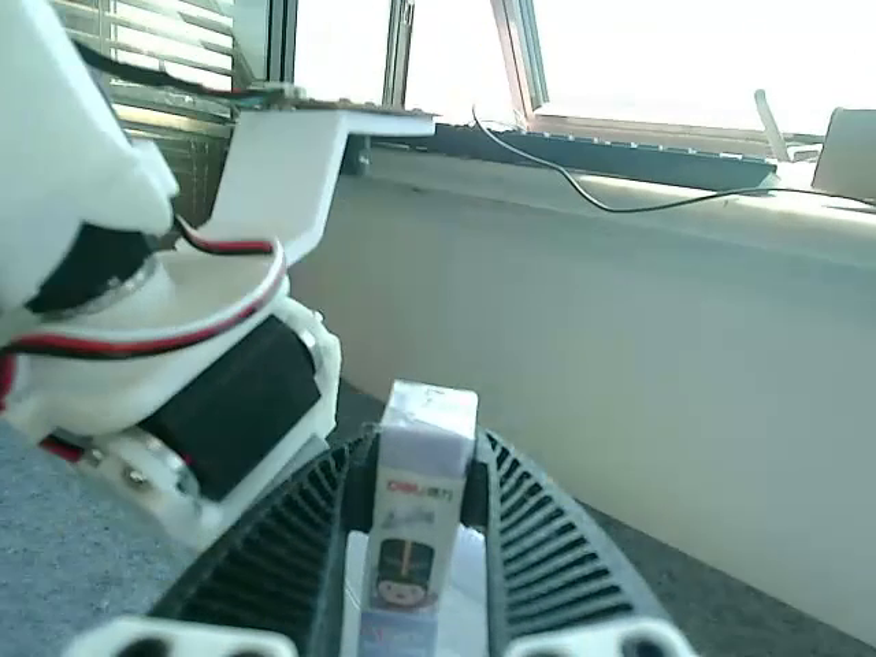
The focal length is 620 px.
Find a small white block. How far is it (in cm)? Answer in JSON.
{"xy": [416, 527], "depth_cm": 11.8}
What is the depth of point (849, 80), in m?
0.68
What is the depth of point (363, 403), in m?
0.67
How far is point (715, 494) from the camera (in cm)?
45.0
